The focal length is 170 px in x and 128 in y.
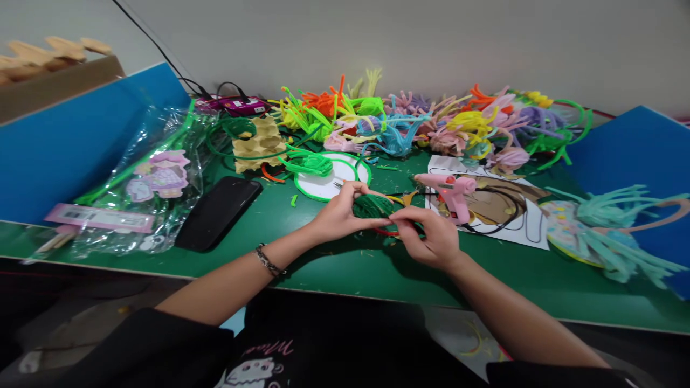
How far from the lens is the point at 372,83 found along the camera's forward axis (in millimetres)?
425

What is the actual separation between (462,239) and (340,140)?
0.331 metres

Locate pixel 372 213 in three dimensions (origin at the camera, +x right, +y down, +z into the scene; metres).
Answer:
(0.040, 0.032, 0.205)

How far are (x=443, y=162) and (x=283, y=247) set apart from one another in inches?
14.92

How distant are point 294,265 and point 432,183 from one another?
0.282 m

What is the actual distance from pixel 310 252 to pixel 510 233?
33.9cm

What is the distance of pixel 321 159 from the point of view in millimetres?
300

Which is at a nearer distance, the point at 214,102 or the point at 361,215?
the point at 361,215

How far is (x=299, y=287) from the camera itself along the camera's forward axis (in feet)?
0.755

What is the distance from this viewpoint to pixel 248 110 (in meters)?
0.467

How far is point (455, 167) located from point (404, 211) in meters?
0.291

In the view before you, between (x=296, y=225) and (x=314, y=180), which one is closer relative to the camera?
(x=296, y=225)

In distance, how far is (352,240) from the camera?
273 millimetres

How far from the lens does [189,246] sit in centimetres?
26.0

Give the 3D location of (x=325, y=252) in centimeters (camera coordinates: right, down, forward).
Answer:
(-2.1, 11.8, 25.7)

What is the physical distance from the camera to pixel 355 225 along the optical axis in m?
0.209

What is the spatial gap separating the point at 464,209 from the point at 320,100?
0.403 metres

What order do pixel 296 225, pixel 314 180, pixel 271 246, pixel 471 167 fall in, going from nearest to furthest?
pixel 271 246, pixel 296 225, pixel 314 180, pixel 471 167

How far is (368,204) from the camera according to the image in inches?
8.00

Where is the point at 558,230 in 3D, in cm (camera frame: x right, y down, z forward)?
(38.8, 8.7, 30.3)

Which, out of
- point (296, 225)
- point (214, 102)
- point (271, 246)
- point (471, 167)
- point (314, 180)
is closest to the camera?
point (271, 246)

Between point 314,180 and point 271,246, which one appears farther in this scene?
point 314,180

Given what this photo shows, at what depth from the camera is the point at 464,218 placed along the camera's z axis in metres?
0.281
